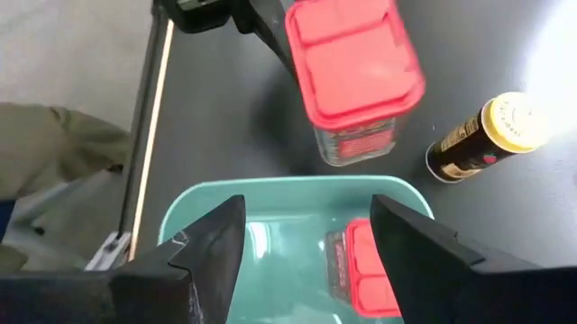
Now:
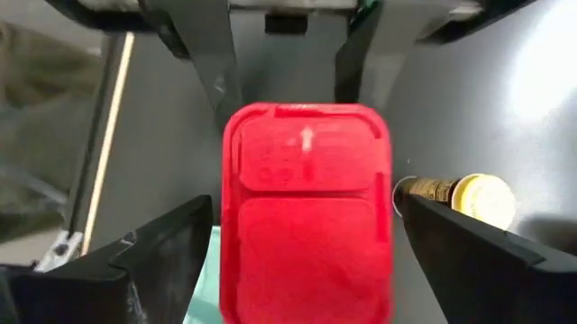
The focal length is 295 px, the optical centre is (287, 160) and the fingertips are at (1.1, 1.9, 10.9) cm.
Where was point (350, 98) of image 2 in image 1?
out of view
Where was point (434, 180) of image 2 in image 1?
[460, 124]
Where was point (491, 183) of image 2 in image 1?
[517, 96]
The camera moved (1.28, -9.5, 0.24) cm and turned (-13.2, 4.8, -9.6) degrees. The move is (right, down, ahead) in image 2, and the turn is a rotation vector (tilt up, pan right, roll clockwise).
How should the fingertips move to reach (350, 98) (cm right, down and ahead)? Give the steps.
Same point in image 1: out of view, so can't triangulate
Estimated depth ≈ 13.0 cm
Right of the camera = (x - centre x) × depth / focal length = (350 - 287) × 13.0 / 295 = 2.8 cm
Down from the camera = (y - centre y) × depth / focal length = (98 - 160) × 13.0 / 295 = -2.7 cm
From the fingertips = (right, down, depth) - fingertips = (2.8, -2.7, 13.0) - (1.1, 1.9, 10.9) = (1.7, -4.6, 2.1) cm
Between the fingers? no
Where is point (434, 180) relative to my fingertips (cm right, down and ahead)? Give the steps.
Same point in image 1: (460, 124)
Lens distortion: small
With the camera's turn undone = (460, 124) rotated by (13.2, -4.8, 9.6) degrees = (444, 84)
Shift in y = 84 - 180 = -96 px
Pixels from centre = 84 - 160 = -76 px
Depth = (focal length × move down - pixels from centre × move ahead) / shift = (295 × (-9.5) - (-76) × 0.24) / (-96) = (-2802.5 - (-18.24)) / (-96) = -2784.26 / (-96) = 29.0 cm
Right of the camera = (x - centre x) × depth / focal length = (434 - 287) × 29.0 / 295 = 14.5 cm
Down from the camera = (y - centre y) × depth / focal length = (180 - 160) × 29.0 / 295 = 2.0 cm
From the fingertips = (right, down, depth) - fingertips = (14.5, 2.0, 29.0) - (1.1, 1.9, 10.9) = (13.4, 0.1, 18.1) cm
Between the fingers? no
